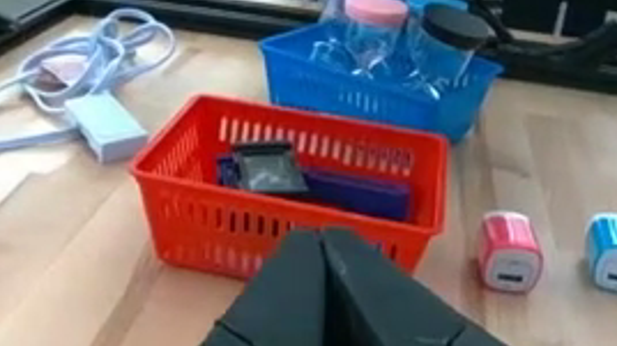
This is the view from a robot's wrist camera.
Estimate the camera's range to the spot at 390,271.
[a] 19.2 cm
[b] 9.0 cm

[b] 9.0 cm

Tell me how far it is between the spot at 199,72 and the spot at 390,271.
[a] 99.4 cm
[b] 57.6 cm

[b] 57.6 cm

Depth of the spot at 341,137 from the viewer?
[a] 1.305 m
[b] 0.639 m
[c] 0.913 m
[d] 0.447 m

[d] 0.447 m

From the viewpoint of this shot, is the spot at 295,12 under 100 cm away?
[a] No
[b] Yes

[b] Yes

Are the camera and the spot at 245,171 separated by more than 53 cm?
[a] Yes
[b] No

[b] No

